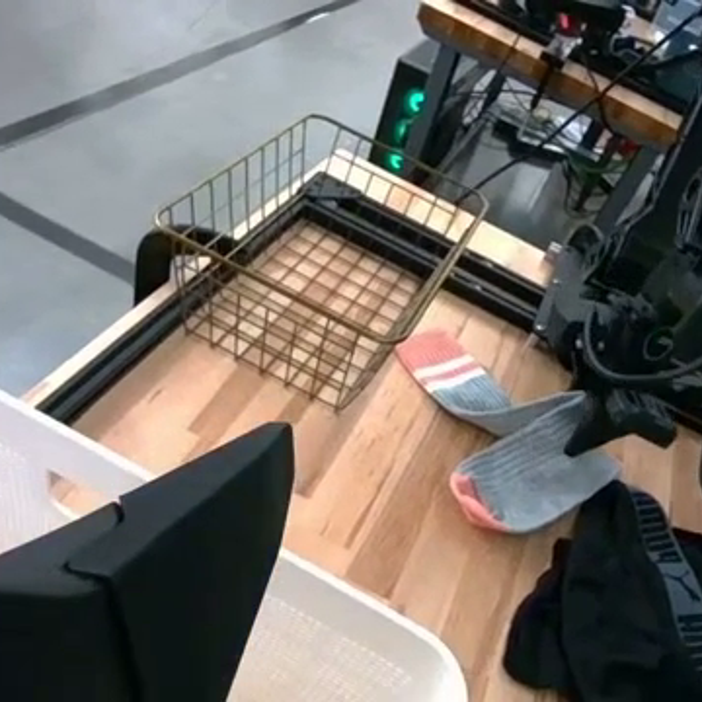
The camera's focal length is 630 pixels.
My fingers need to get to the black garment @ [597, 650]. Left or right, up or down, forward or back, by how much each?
0.103 m right, 0.305 m down, 0.265 m forward
